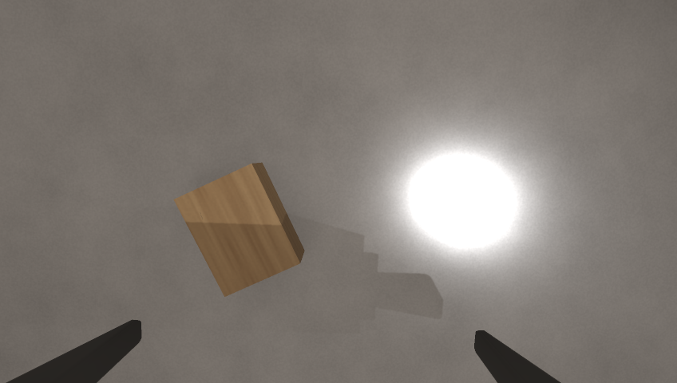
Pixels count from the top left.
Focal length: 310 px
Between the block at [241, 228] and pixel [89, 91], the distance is 7.4 centimetres.
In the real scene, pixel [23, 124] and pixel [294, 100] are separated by 9.7 centimetres, point to point.
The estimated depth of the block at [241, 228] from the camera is 9.9 centimetres.
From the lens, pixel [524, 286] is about 11.7 centimetres away.
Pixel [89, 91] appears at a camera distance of 10.7 centimetres.
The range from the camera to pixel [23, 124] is 10.8 centimetres.
